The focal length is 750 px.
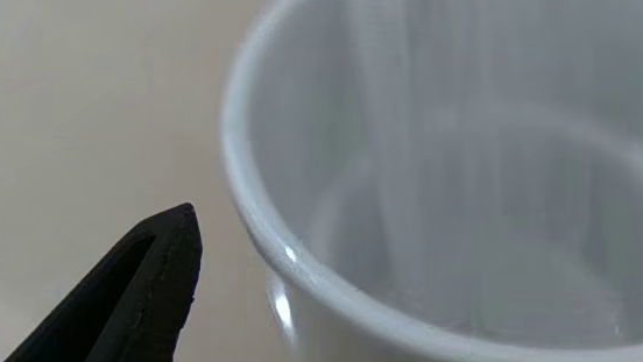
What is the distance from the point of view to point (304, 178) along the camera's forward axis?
0.398 feet

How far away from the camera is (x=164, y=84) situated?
23.8 cm

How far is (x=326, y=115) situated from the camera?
0.123 metres

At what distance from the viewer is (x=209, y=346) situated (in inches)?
7.01

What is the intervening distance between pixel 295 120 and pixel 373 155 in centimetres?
1.9

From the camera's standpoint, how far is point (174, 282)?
4.59 inches

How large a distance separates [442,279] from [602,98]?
4.4 cm

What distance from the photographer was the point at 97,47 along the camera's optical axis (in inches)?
9.91

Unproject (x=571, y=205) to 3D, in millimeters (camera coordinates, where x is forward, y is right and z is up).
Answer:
(138, 47, -4)

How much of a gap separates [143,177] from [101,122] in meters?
0.026

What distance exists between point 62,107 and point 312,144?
135 millimetres

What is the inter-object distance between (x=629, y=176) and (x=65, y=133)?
0.160m

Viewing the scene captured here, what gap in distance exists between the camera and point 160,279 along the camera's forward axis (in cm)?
11.1

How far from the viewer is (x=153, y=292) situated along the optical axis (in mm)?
109

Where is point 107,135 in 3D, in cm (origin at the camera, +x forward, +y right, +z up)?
(22.7, -5.8, 1.2)

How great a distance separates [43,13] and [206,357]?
0.143 m

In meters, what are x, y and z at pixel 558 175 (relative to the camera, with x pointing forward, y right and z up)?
(0.138, 0.044, 0.001)

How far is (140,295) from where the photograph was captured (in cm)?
10.5
